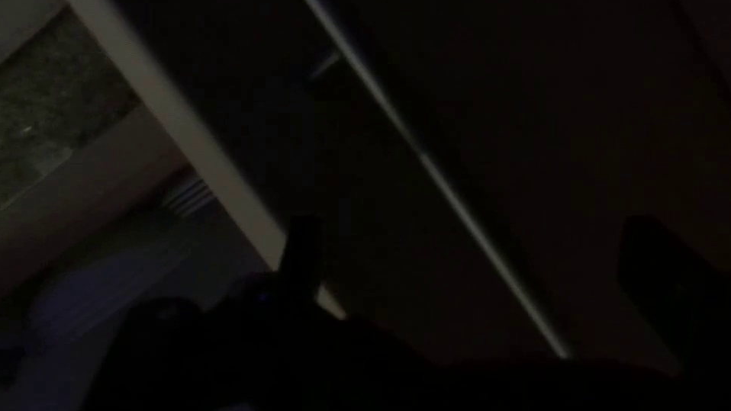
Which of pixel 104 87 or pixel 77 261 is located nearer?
pixel 77 261

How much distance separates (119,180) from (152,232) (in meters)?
0.150

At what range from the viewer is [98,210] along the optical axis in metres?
0.541

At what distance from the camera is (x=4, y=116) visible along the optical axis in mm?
815

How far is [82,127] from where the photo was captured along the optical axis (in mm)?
813

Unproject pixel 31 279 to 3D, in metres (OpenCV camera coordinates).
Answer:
(-0.385, 0.085, 0.649)

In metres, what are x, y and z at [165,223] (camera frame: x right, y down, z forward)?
(-0.242, 0.022, 0.677)

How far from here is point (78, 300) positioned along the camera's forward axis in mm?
621

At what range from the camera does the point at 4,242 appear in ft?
1.899

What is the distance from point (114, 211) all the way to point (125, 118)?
3.97 inches

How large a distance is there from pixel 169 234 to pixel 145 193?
0.479 ft

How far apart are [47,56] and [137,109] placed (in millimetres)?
380

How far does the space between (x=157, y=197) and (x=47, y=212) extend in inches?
4.06

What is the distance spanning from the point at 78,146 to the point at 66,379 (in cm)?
32.5

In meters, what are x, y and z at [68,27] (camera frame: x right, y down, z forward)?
(-0.404, -0.242, 0.751)

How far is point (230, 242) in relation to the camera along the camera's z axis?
2.619 ft

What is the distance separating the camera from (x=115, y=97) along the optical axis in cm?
79.0

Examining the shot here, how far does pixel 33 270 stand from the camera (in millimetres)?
628

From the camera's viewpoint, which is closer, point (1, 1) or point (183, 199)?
point (183, 199)

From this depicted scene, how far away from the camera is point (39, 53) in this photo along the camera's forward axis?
76.8 cm
